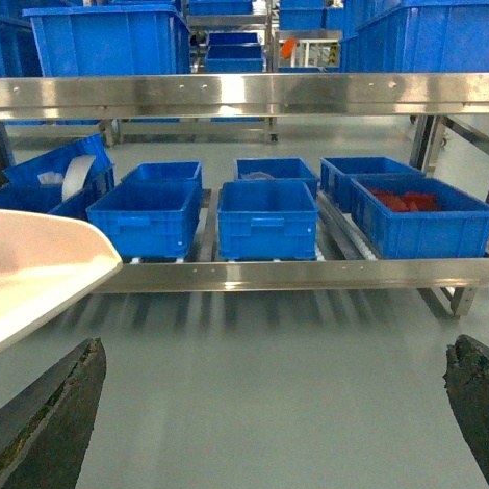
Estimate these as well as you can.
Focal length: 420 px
[INFO] fingertip-to-tray at (8, 273) distance (cm): 25.9
